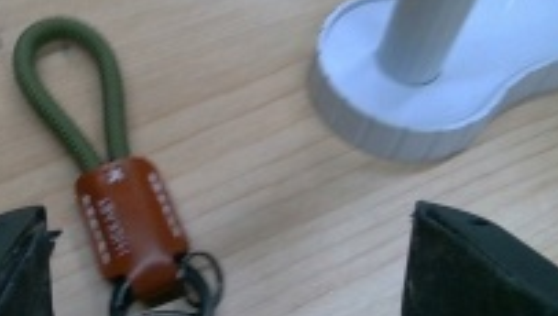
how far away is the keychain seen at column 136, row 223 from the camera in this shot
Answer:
roughly 15.6 cm
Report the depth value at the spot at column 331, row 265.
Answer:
roughly 17.2 cm
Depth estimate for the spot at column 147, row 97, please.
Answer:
roughly 19.4 cm
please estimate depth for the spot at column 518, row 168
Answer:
roughly 20.0 cm
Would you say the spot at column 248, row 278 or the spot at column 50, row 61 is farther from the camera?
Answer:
the spot at column 50, row 61
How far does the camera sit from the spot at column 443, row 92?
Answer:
roughly 19.5 cm
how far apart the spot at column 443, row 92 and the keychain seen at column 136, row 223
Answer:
roughly 10.2 cm
